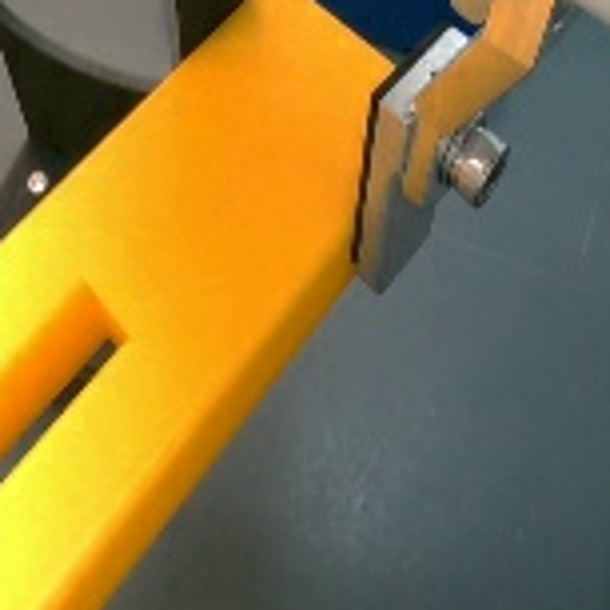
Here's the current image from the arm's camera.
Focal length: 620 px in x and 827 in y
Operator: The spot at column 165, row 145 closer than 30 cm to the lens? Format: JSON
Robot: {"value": true}
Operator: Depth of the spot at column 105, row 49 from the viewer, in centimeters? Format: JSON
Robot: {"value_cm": 37.2}
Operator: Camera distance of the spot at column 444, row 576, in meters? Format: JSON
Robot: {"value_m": 0.265}
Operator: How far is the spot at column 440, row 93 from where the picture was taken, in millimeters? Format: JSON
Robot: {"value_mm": 106}
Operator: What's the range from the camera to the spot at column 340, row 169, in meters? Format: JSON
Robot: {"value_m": 0.137}
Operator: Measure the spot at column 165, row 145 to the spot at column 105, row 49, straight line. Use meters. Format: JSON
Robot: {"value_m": 0.268}
